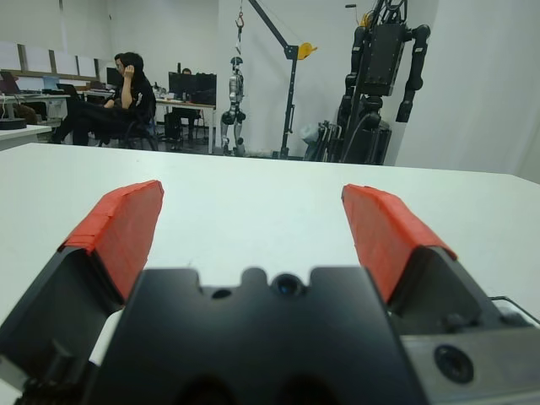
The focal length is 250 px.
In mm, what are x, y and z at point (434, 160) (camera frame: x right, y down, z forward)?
(1786, -512, 2504)

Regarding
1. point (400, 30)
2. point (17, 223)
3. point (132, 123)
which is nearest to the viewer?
point (17, 223)

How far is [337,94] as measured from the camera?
3.102 meters

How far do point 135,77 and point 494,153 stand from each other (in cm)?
344.5

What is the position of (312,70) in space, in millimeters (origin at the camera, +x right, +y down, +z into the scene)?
(707, -1709, 3052)

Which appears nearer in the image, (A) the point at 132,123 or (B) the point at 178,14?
(A) the point at 132,123

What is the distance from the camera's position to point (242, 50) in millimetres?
3014

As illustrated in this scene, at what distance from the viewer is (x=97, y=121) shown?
2.318m

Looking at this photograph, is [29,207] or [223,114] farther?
[223,114]

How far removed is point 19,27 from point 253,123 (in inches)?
119.16

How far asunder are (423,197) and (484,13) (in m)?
2.687

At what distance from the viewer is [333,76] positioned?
303.7cm

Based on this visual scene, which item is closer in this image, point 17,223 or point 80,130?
point 17,223

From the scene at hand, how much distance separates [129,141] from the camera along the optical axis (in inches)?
97.83

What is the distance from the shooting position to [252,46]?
298.8cm

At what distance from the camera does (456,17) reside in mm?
2076

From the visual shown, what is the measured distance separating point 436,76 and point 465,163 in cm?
87.2

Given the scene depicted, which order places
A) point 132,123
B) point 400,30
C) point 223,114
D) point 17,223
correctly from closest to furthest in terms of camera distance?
1. point 17,223
2. point 400,30
3. point 132,123
4. point 223,114

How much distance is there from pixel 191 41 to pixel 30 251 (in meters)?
4.135

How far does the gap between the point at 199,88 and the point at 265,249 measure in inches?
143.18

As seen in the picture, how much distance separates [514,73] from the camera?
2125 millimetres

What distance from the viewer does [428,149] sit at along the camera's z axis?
2486mm

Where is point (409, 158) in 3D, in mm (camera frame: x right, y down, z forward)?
(1577, -549, 2565)
